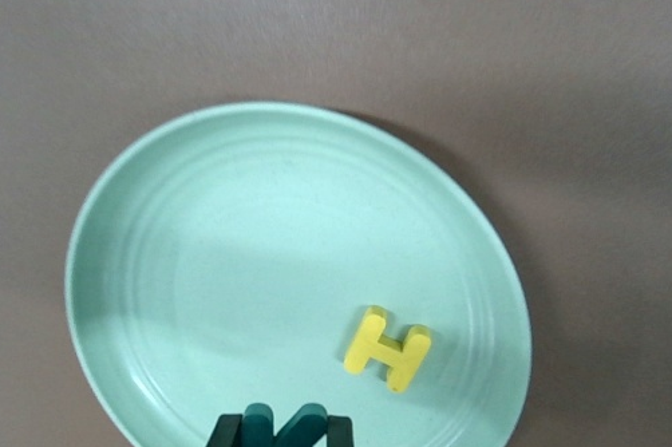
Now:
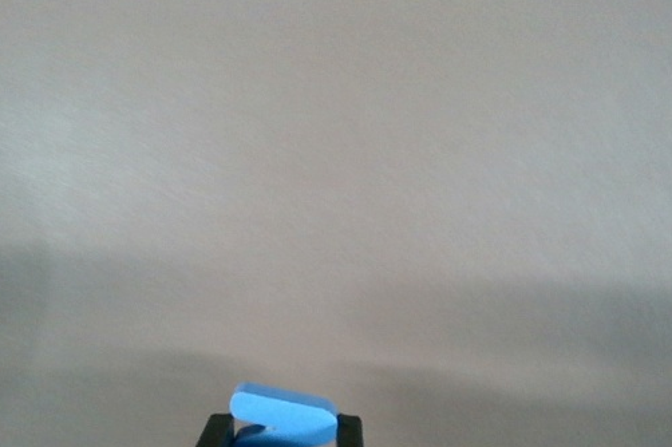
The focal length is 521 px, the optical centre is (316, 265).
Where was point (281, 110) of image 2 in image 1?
out of view
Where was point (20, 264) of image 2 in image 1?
[596, 360]
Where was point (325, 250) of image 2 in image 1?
out of view
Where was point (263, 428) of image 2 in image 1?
moved
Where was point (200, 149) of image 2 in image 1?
out of view
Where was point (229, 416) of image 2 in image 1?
on the gripper
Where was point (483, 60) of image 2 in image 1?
out of view
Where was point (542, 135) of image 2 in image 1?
out of view
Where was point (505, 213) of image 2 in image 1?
out of view
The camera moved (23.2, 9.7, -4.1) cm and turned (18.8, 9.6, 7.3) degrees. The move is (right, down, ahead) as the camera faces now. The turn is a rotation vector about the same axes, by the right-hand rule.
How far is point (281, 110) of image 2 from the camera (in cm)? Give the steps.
In image 1: out of view, so can't triangulate
Estimated depth ≈ 24.1 cm
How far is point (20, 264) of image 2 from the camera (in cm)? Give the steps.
In image 1: (596, 360)
Lens distortion: small
Corrected for the turn = (596, 360) rotated by (-18.8, -9.6, -7.3) degrees = (535, 505)
Parallax in x = 535 − 20 = 515 px
Pixels from centre = 535 − 316 = 219 px
Depth = (focal length × move right − pixels from centre × move ahead) ÷ parallax = (521 × 23.2 − 219 × (-4.1)) ÷ 515 = (12087.2 − (-897.9)) ÷ 515 = 12985.1 ÷ 515 = 25.2 cm
